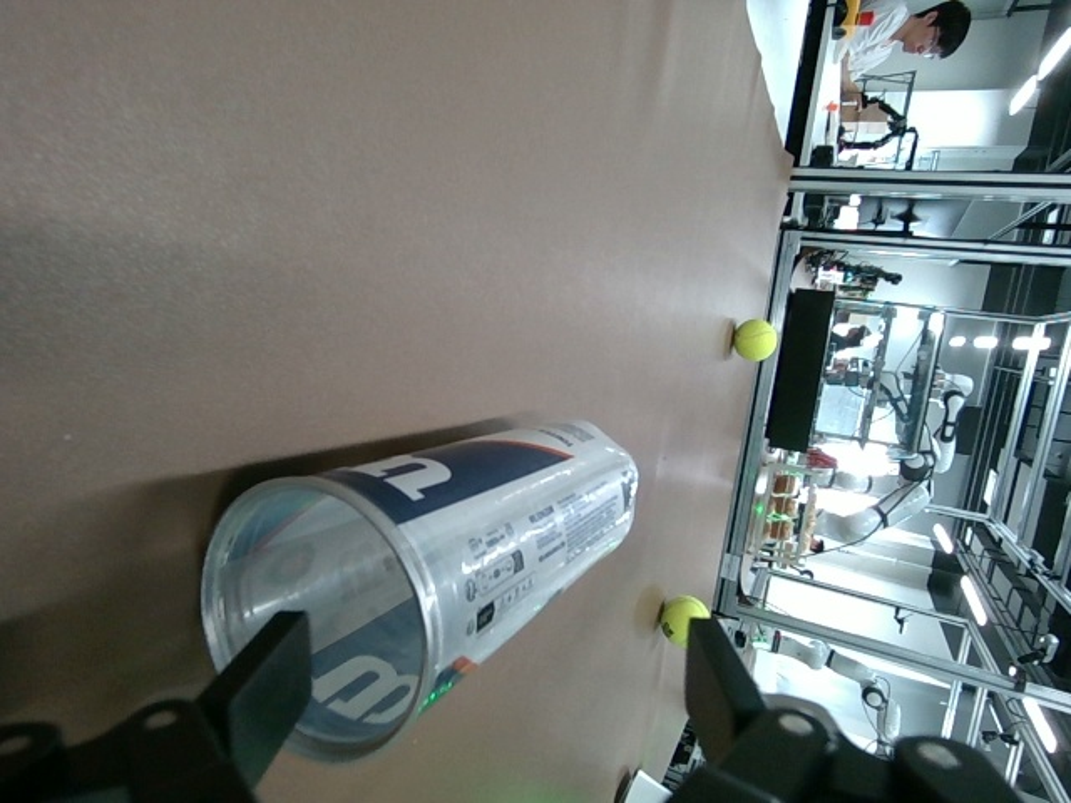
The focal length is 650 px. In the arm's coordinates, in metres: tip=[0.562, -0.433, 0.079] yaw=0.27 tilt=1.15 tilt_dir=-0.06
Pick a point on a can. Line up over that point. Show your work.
Can: at (419, 559)
Where the gripper would land: (436, 632)
Gap right in the picture ~ 0.005 m, ignoring height (the point only appears left of the landing spot because of the viewpoint)
Gap up in the picture ~ 0.018 m
Picture right, in the arm's axes = (cos(yaw), sin(yaw)) = (cos(0.27), sin(0.27)) = (0.964, 0.267)
Picture up, in the arm's axes = (-sin(yaw), cos(yaw)) = (-0.267, 0.964)
Move = gap right * picture right + gap up * picture up = 0.005 * (0.964, 0.267) + 0.018 * (-0.267, 0.964) = (0.000, 0.019) m
Goal = tip + move = (0.562, -0.433) + (0.000, 0.019) = (0.562, -0.414) m
Length of the move = sqrt(0.000**2 + 0.019**2) = 0.019 m
Lined up already (within 0.02 m)? 0.019 < 0.02, so yes
